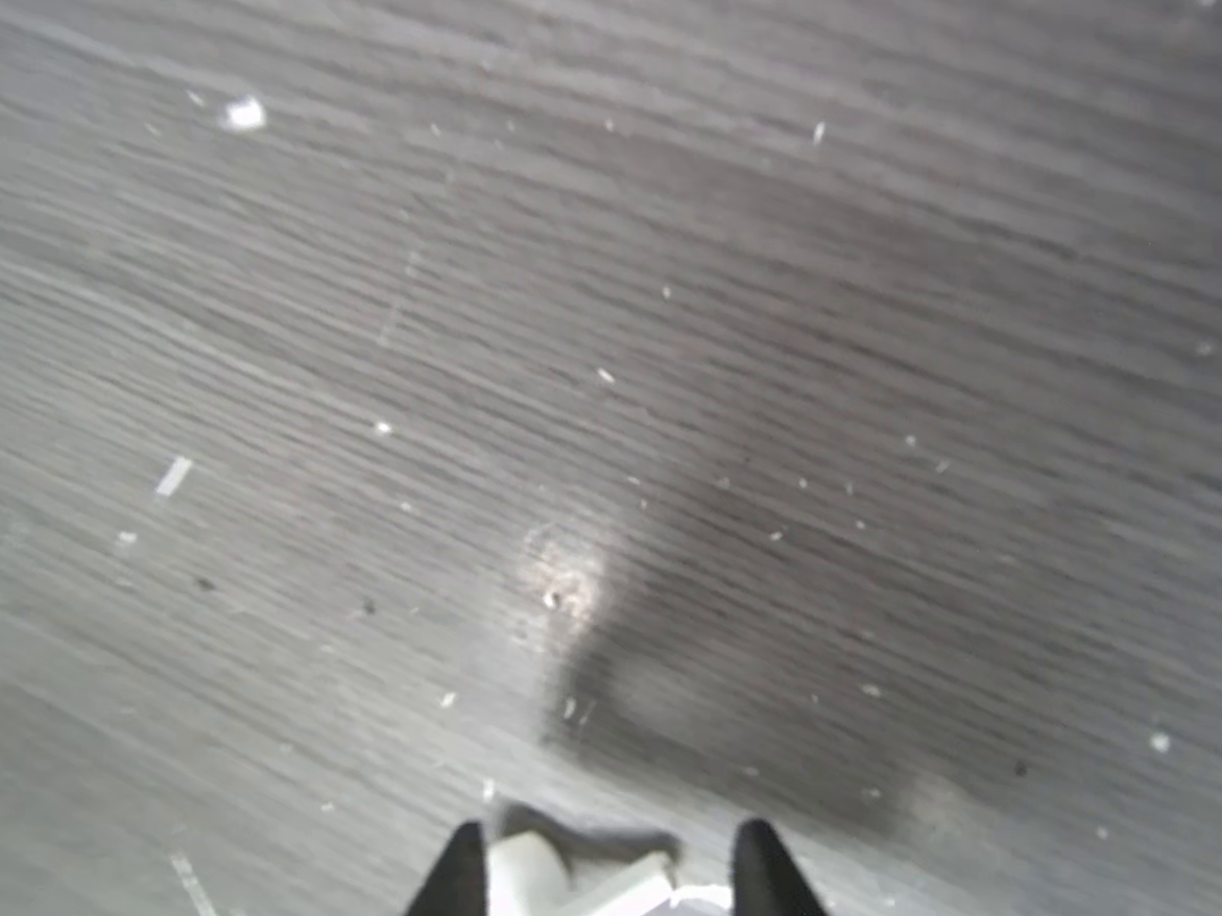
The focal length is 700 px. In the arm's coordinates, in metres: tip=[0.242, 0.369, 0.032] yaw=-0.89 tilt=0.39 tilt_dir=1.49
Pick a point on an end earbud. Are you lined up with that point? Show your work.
End earbud: pixel (541, 893)
Spot straight below the gripper: (639, 776)
Offset right in the picture ≈ -0.014 m
Offset up in the picture ≈ -0.019 m
Picture right, in the arm's axes = (cos(yaw), sin(yaw)) = (cos(-0.89), sin(-0.89)) = (0.629, -0.777)
Picture up, in the arm's axes = (-sin(yaw), cos(yaw)) = (0.777, 0.629)
Move = offset right * picture right + offset up * picture up = -0.014 * (0.629, -0.777) + (-0.019) * (0.777, 0.629) = (-0.024, -0.001) m
New position = tip + move = (0.242, 0.369) + (-0.024, -0.001) = (0.218, 0.368) m
Length of the move = sqrt((-0.024)^2 + (-0.001)^2) = 0.024 m
Lined up (within 0.02 m)? 0.024 >= 0.02, so no
